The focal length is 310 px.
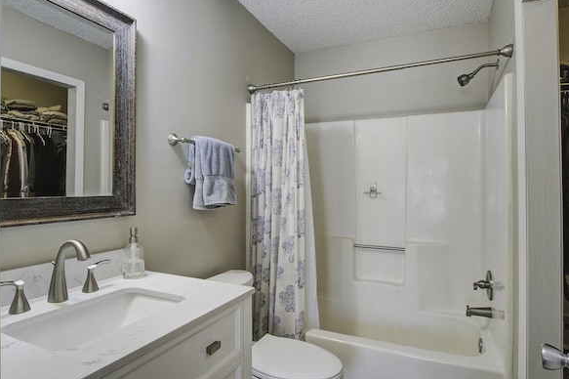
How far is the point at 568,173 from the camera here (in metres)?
1.52

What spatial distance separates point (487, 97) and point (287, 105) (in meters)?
1.47

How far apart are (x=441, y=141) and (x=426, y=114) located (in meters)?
0.25

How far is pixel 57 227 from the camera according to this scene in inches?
43.6

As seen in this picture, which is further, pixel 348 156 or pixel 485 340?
pixel 348 156

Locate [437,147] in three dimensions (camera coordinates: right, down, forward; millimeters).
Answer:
(1112, -301, 2254)

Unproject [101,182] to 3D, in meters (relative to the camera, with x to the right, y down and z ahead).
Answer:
(-0.72, -0.03, 1.26)

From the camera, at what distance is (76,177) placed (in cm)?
117

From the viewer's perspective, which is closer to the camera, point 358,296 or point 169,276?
point 169,276

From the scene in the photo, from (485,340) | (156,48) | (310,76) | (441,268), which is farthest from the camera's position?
(310,76)

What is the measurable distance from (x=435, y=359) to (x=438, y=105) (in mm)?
1775

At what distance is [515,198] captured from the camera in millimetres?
1349

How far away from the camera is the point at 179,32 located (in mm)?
1616

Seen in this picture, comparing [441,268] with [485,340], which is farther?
[441,268]

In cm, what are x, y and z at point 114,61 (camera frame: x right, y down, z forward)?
(-69, -52, 130)

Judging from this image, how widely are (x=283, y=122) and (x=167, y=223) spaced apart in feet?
3.18

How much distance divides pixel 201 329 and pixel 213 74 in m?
1.46

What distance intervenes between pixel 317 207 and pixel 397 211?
2.07ft

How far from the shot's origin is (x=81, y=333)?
99cm

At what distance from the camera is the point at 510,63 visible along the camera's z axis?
1474 millimetres

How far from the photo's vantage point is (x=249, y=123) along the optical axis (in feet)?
7.15

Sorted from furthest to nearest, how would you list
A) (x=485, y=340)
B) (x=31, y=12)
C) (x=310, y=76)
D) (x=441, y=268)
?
(x=310, y=76)
(x=441, y=268)
(x=485, y=340)
(x=31, y=12)

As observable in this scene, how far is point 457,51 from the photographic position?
2.36 metres
